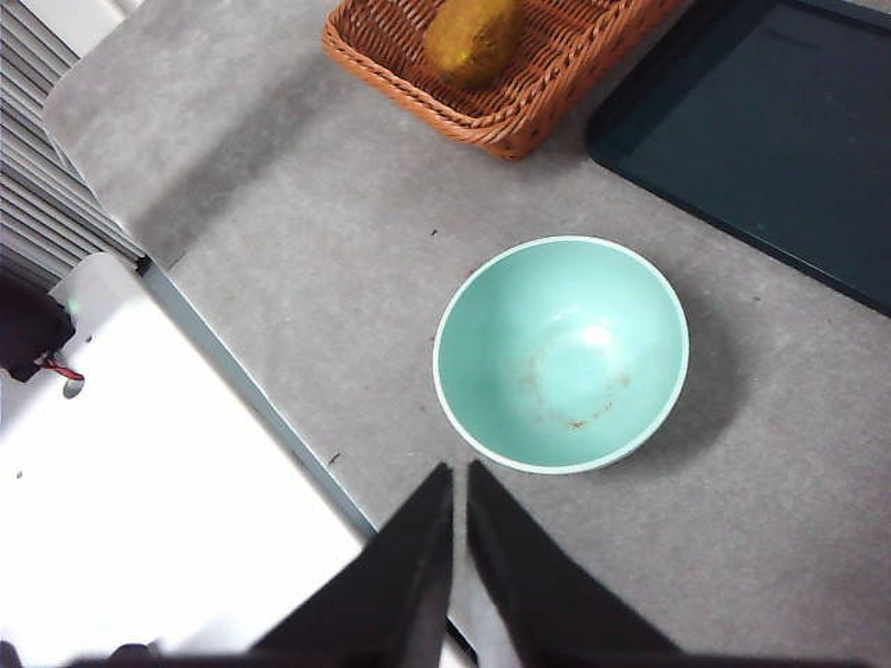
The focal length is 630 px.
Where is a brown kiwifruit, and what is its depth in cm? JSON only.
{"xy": [472, 38], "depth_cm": 41.0}
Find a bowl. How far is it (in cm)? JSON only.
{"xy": [561, 356], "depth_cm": 34.7}
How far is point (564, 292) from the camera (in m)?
0.341
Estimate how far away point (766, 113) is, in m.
0.366
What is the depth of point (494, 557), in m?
0.086
